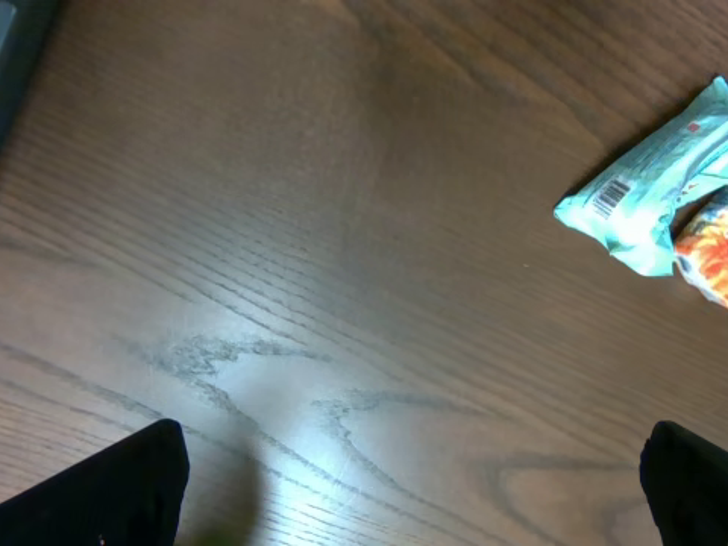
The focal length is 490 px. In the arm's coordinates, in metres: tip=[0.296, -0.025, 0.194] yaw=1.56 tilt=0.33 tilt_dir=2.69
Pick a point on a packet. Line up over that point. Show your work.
Packet: pixel (707, 152)
Where the gripper would land: (361, 276)
Offset right in the image ≈ 0.183 m
Offset up in the image ≈ 0.073 m
Image right, in the arm's axes = (cos(yaw), sin(yaw)) = (cos(1.56), sin(1.56)) = (0.011, 1.000)
Image up, in the arm's axes = (-sin(yaw), cos(yaw)) = (-1.000, 0.011)
Move = offset right * image right + offset up * image up = 0.183 * (0.011, 1.000) + 0.073 * (-1.000, 0.011) = (-0.071, 0.184) m
New position = tip + move = (0.296, -0.025) + (-0.071, 0.184) = (0.225, 0.159) m
Distance to move = sqrt((-0.071)^2 + 0.184^2) = 0.197 m
Already lined up (within 0.02 m)? 0.197 >= 0.02, so no
